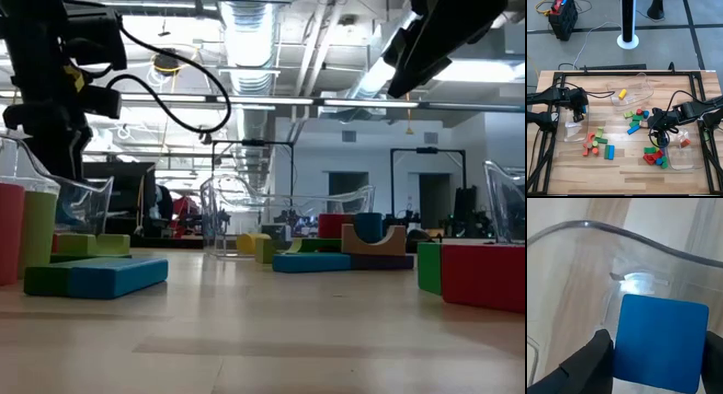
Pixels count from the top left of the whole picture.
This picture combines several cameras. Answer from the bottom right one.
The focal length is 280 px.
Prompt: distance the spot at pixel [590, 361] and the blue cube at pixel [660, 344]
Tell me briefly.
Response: Best guess: 2.9 centimetres.

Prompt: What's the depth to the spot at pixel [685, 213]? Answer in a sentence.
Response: The camera is 18.9 centimetres from the spot at pixel [685, 213].

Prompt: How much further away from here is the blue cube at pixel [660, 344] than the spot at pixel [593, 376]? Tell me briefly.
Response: Just about 2.5 centimetres.

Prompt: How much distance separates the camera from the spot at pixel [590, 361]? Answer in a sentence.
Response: The spot at pixel [590, 361] sits about 7.7 centimetres away.

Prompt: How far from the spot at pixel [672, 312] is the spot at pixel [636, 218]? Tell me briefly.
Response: Roughly 11.6 centimetres in a straight line.

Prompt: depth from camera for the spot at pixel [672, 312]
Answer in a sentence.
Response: It's about 9.7 centimetres away.

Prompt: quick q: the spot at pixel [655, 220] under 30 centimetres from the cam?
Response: yep

